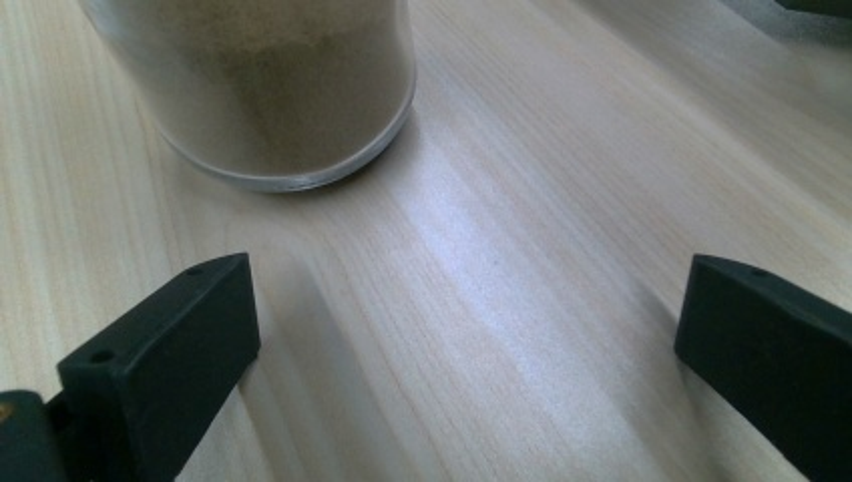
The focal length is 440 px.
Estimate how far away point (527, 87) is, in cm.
17.2
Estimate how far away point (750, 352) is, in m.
0.076
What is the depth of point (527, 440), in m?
0.112
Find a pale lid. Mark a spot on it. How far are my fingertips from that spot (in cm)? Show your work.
Where the fingertips would meet: pixel (459, 266), depth ≈ 11.2 cm
Pale lid: pixel (266, 91), depth ≈ 11.3 cm
Forward = object depth - fingertip depth = 11.3 - 11.2 = 0.1 cm
Right of the fingertips ≈ -5.0 cm
Down from the fingertips ≈ -4.5 cm
Distance = sqrt(forward^2 + right^2 + down^2) = sqrt(0.1^2 + (-5.0)^2 + (-4.5)^2) = 6.7 cm
